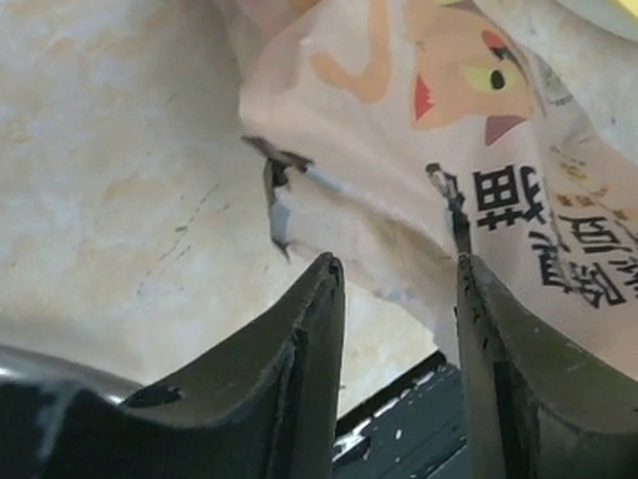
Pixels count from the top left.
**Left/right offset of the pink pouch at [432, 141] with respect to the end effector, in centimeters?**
1.1 centimeters to the right

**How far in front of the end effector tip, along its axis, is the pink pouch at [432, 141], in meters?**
0.098 meters

